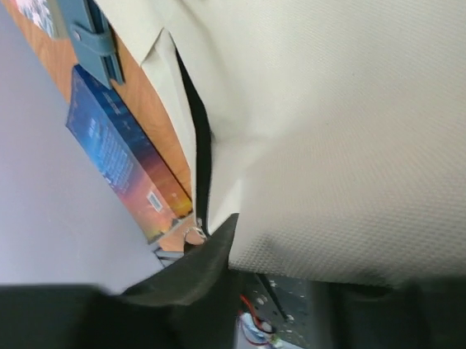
From the fingertips, the distance to the book at (117, 145) comes to 0.328 m.
The separation between the fingertips and the cream fabric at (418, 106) measures 0.076 m.
Aligning the TCP with the blue wallet requires a shift to the left.
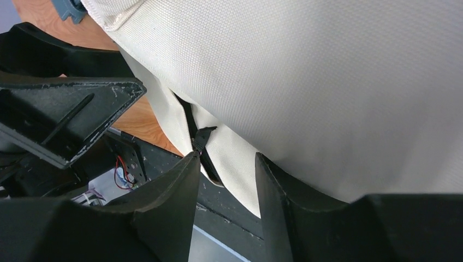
From the fingertips, the distance to the cream fabric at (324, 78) comes to 0.081 m.
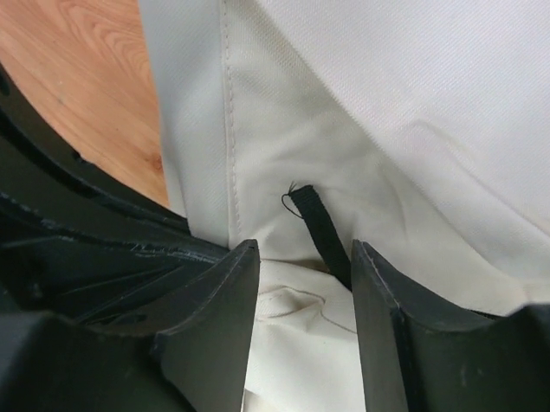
From the fingertips, the distance to the cream fabric at (468, 117) comes to 0.083 m.
